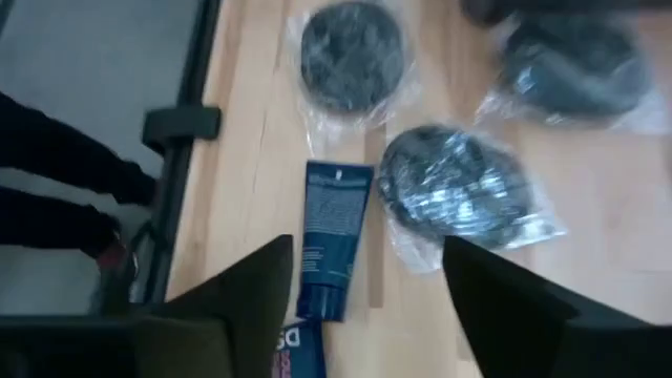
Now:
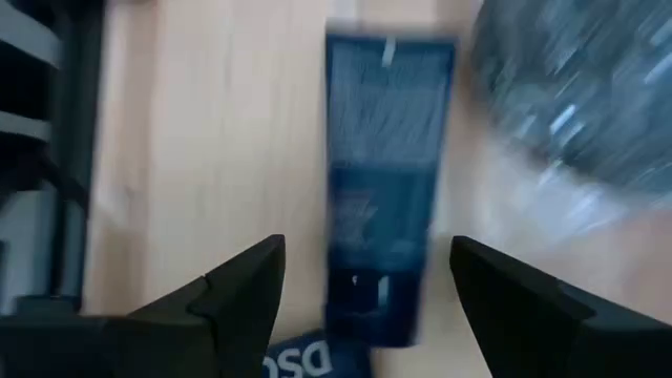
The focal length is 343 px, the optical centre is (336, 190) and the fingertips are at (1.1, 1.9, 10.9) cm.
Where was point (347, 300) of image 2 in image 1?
[309, 298]
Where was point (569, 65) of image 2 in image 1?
[428, 184]
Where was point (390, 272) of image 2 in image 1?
[329, 285]
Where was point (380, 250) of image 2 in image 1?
[325, 275]
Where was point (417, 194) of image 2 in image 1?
[346, 248]
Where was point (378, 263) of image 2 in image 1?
[324, 281]
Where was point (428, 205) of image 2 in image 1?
[352, 253]
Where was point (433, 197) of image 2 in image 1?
[355, 250]
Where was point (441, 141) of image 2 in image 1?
[362, 220]
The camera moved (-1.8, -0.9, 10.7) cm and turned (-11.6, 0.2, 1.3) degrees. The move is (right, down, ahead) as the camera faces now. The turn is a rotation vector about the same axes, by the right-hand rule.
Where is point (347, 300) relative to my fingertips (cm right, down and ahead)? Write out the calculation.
Match in image 1: (309, 298)
Lens distortion: small
With the camera's turn undone = (309, 298) rotated by (11.6, -0.2, -1.3) degrees = (311, 226)
Disparity in y = 226 - 300 = -74 px
Pixels from centre = 226 - 190 = 36 px
Depth = (focal length * move down - pixels from centre * move ahead) / disparity = (343 * (-0.9) - 36 * 10.7) / (-74) = (-308.7 - 385.2) / (-74) = -693.9 / (-74) = 9.4 cm
Right of the camera = (x - centre x) * depth / focal length = (347 - 336) * 9.4 / 343 = 0.3 cm
Down from the camera = (y - centre y) * depth / focal length = (300 - 190) * 9.4 / 343 = 3.0 cm
Offset = (right, down, depth) - fingertips = (0.3, 3.0, 9.4) - (1.1, 1.9, 10.9) = (-0.8, 1.1, -1.5) cm
If I closed now, would that point be between the fingertips? yes
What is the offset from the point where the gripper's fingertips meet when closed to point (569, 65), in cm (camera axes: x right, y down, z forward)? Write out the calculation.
Match in image 1: (428, 184)
Lens distortion: small
With the camera's turn undone = (428, 184) rotated by (11.6, -0.2, -1.3) degrees = (428, 111)
Disparity in x = 428 - 569 = -141 px
Pixels from centre = 428 - 336 = 92 px
Depth = (focal length * move right - pixels from centre * move ahead) / disparity = (343 * (-1.8) - 92 * 10.7) / (-141) = (-617.4 - 984.4) / (-141) = -1601.8 / (-141) = 11.4 cm
Right of the camera = (x - centre x) * depth / focal length = (569 - 336) * 11.4 / 343 = 7.7 cm
Down from the camera = (y - centre y) * depth / focal length = (65 - 190) * 11.4 / 343 = -4.2 cm
Offset = (right, down, depth) - fingertips = (7.7, -4.2, 11.4) - (1.1, 1.9, 10.9) = (6.6, -6.1, 0.5) cm
If I closed now, would that point be between the fingertips? no
